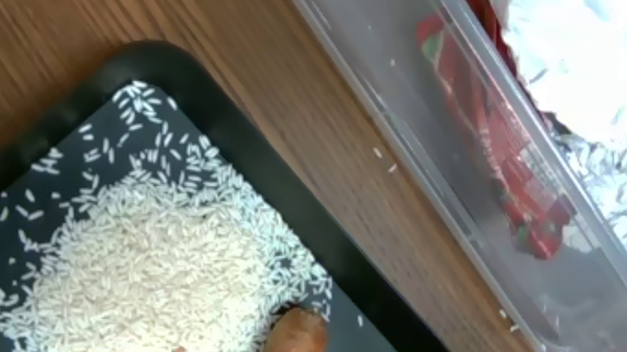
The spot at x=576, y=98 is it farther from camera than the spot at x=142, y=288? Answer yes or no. Yes.
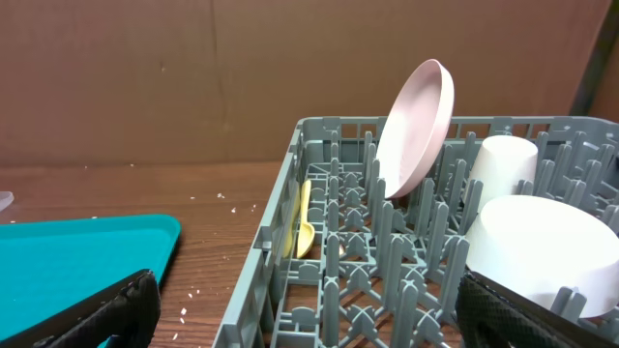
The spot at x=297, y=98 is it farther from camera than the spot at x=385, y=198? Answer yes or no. Yes.
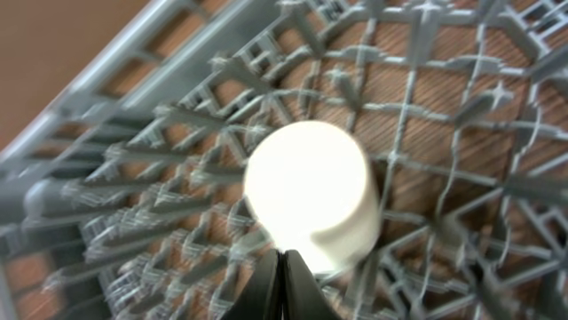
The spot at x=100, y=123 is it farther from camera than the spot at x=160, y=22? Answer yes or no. Yes.
